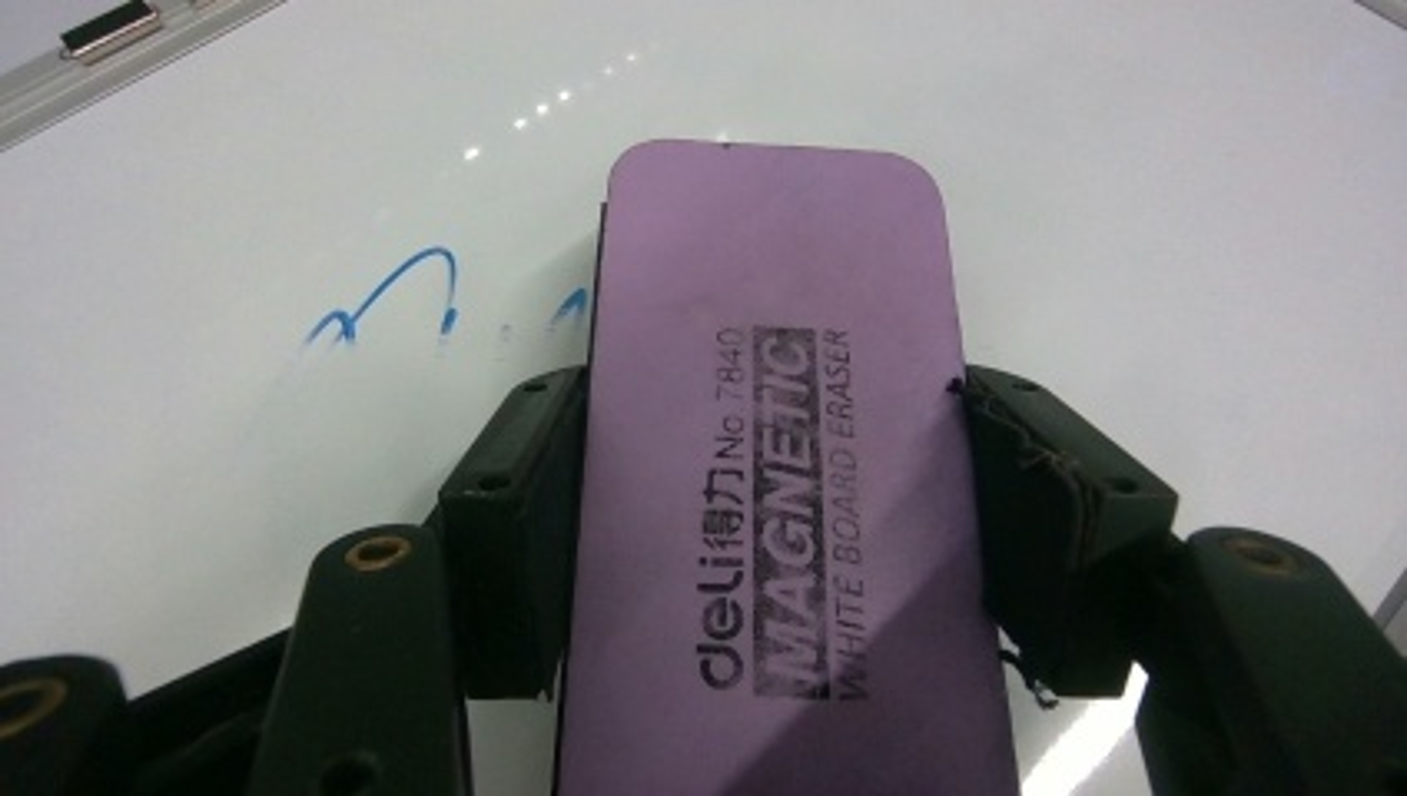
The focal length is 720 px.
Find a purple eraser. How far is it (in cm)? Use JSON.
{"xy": [784, 671], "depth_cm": 7.5}
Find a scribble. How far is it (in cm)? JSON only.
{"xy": [340, 320], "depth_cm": 13.2}
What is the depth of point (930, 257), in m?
0.095
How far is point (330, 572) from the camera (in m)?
0.061
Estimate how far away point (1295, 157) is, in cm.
14.8
